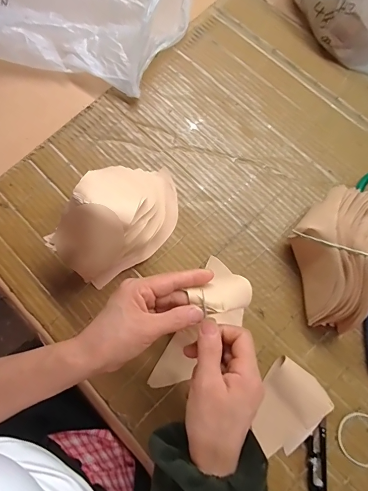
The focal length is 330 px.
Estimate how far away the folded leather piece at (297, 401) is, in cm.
38.8
